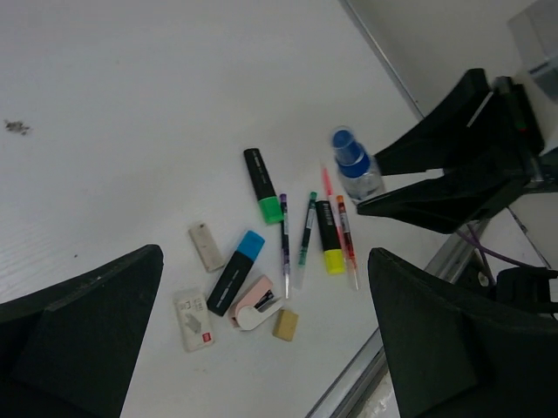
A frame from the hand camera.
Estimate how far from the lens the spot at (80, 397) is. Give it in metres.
0.090
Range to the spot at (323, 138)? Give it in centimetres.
53.7
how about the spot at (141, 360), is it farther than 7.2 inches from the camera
yes
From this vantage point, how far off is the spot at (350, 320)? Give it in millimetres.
461
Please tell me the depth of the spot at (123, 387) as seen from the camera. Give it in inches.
4.5
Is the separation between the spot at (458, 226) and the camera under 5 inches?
no
